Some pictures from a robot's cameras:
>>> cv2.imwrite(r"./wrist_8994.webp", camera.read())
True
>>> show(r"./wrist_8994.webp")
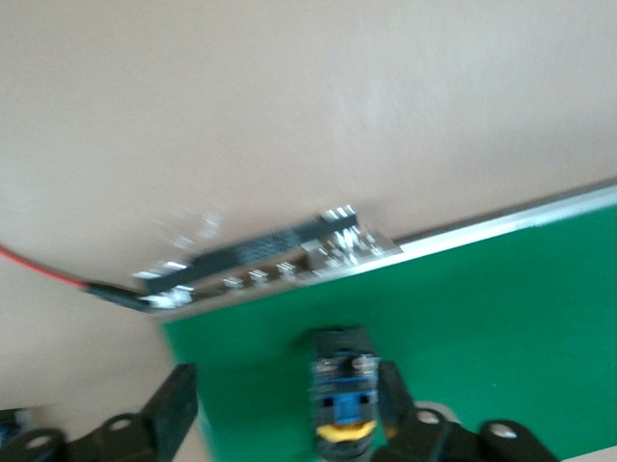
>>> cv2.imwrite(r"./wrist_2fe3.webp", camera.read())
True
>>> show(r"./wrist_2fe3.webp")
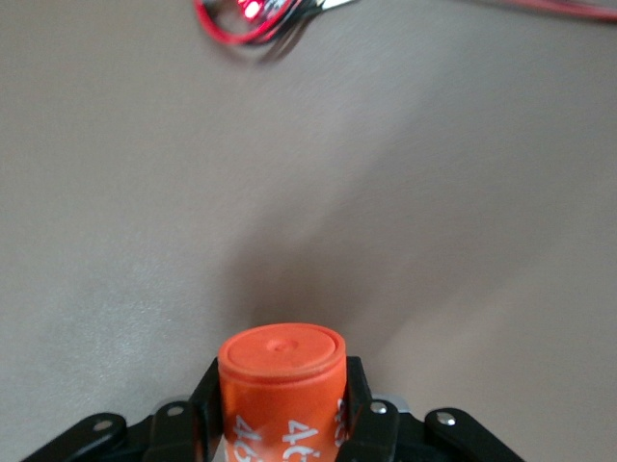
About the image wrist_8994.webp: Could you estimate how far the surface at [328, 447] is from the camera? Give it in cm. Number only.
17.5
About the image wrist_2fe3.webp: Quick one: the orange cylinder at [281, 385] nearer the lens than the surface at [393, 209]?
Yep
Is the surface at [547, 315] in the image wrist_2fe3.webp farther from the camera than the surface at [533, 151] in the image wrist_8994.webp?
Nope
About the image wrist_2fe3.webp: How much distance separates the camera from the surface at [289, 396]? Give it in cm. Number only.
11.6
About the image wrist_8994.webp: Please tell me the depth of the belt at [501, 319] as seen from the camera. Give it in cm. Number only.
20.4
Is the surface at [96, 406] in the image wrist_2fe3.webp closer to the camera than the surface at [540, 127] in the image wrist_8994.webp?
Yep
